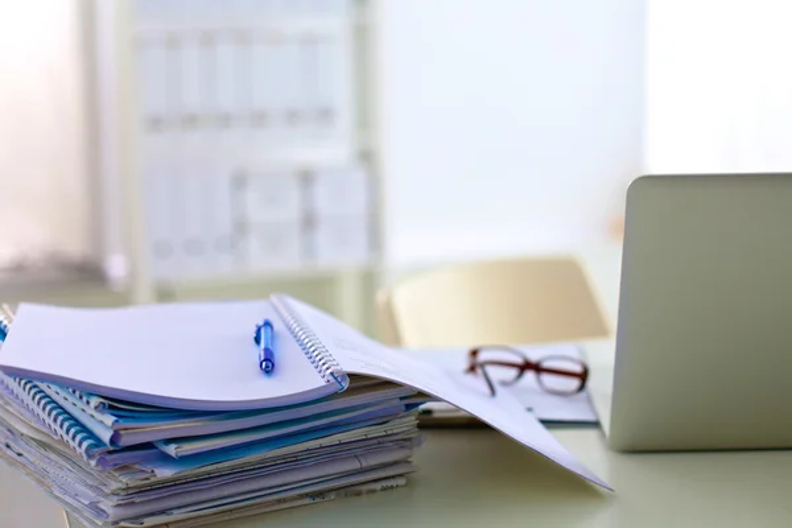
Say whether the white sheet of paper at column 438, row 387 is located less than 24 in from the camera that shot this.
no
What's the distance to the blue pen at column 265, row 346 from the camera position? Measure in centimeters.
approximately 137.1 cm
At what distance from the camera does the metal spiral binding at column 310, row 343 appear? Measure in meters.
approximately 1.383 m
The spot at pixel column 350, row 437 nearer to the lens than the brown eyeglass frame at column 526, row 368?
yes
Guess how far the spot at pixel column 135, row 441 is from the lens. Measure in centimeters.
approximately 125.0 cm
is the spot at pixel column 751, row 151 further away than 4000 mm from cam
no
